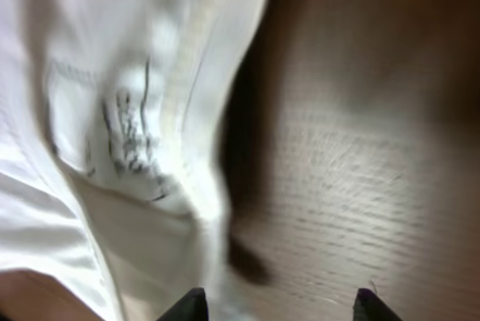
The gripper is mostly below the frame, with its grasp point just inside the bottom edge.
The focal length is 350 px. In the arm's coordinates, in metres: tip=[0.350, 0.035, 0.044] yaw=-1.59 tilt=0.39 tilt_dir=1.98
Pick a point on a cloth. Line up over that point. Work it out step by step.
Cloth: pixel (85, 77)
Going straight down, the gripper lands at: (334, 198)
Gap right in the image ≈ -0.108 m
Gap up in the image ≈ 0.038 m
Image right, in the arm's axes = (cos(yaw), sin(yaw)) = (cos(-1.59), sin(-1.59)) = (-0.019, -1.000)
Image up, in the arm's axes = (-sin(yaw), cos(yaw)) = (1.000, -0.019)
Move = gap right × image right + gap up × image up = -0.108 × (-0.019, -1.000) + 0.038 × (1.000, -0.019) = (0.040, 0.107) m
New position = tip + move = (0.350, 0.035) + (0.040, 0.107) = (0.390, 0.142) m
Length of the move = √(0.040² + 0.107²) = 0.114 m
Already lined up (within 0.02 m)? 0.114 ≥ 0.02, so no
